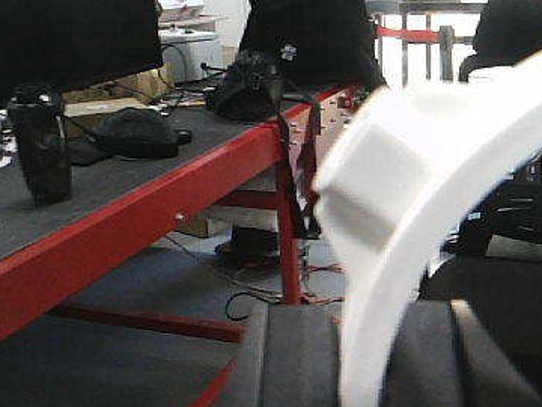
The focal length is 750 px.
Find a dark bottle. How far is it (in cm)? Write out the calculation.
Position in the image: (41, 143)
Edge pixels: (30, 84), (51, 204)
Size in pixels = √((51 − 30)² + (204 − 84)²) = 122 px
Physical size ≈ 21.5 cm
Depth = focal length × physical size ÷ size in pixels = 750 × 21.5 ÷ 122 = 132.2 cm
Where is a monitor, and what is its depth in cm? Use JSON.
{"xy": [59, 14], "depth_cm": 151.5}
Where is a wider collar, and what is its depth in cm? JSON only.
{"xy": [389, 159], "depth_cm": 8.9}
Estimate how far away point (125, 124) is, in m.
1.625
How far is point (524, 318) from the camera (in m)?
1.611
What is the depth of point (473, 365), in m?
0.092
